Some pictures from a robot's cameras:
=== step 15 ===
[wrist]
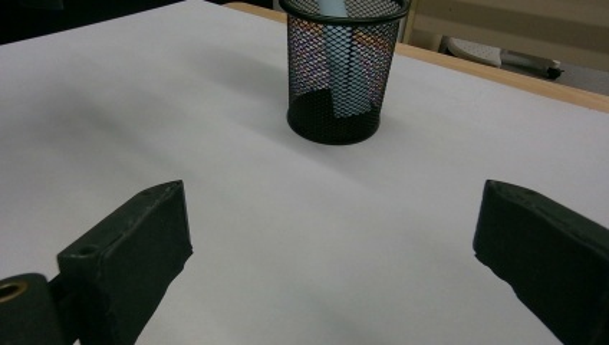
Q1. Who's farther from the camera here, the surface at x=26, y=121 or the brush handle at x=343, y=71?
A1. the surface at x=26, y=121

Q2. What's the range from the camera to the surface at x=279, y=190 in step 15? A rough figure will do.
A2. around 22 centimetres

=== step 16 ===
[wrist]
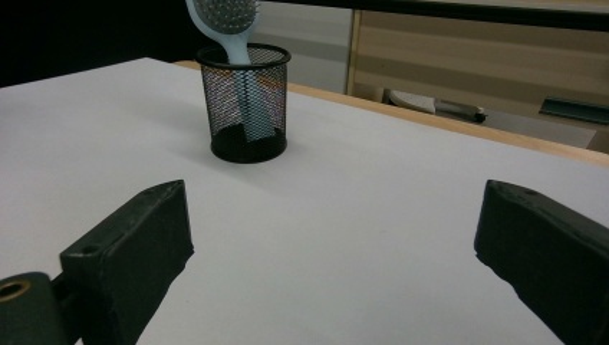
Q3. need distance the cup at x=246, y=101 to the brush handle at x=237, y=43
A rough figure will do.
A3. around 7 centimetres

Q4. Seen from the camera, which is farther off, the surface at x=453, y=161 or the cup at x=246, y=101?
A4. the surface at x=453, y=161

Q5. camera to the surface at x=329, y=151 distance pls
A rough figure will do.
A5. around 34 centimetres

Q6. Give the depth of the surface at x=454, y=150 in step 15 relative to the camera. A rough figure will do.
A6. around 25 centimetres

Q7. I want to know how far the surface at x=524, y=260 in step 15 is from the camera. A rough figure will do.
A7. around 8 centimetres

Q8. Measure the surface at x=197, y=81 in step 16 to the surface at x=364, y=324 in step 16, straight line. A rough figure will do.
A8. around 48 centimetres

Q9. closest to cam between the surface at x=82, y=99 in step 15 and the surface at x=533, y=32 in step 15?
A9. the surface at x=82, y=99 in step 15

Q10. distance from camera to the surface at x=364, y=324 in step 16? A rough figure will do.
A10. around 18 centimetres

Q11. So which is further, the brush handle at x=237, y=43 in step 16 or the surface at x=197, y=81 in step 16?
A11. the surface at x=197, y=81 in step 16

